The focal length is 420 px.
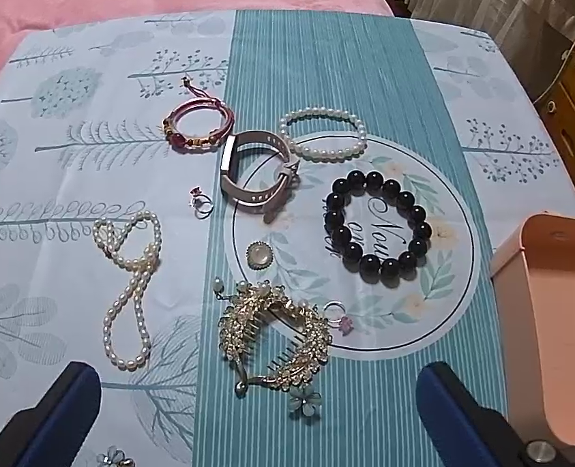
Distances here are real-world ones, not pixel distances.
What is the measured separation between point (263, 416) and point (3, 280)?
22.7 centimetres

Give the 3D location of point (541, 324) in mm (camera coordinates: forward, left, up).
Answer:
(290, -208, -72)

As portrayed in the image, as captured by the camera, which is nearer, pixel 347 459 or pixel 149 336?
pixel 347 459

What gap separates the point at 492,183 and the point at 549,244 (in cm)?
8.1

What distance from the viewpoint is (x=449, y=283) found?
306 mm

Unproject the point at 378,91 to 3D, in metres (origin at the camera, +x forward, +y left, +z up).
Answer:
(0.414, -0.096, 0.147)

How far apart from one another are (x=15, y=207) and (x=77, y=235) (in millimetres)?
77

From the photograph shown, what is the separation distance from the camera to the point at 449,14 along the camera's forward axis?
4.397ft

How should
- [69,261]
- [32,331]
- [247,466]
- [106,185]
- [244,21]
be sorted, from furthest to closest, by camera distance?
[244,21] → [106,185] → [69,261] → [32,331] → [247,466]

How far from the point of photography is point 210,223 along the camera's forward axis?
1.041 ft

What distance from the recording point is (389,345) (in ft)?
0.912

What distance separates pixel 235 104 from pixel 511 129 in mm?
299

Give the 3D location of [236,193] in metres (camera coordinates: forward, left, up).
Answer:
(0.320, 0.039, 0.031)

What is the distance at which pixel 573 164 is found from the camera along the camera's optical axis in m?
0.923

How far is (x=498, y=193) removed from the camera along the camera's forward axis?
1.168 feet

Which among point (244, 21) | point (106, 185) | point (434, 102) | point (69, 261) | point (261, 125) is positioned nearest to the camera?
point (69, 261)

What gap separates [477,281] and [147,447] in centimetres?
26.9

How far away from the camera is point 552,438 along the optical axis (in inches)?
8.14

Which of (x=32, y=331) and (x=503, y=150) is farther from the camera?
(x=503, y=150)

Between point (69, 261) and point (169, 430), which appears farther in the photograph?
point (69, 261)

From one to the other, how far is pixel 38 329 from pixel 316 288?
0.206 metres

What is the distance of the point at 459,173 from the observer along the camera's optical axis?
0.365 meters

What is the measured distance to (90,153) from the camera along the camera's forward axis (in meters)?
0.348
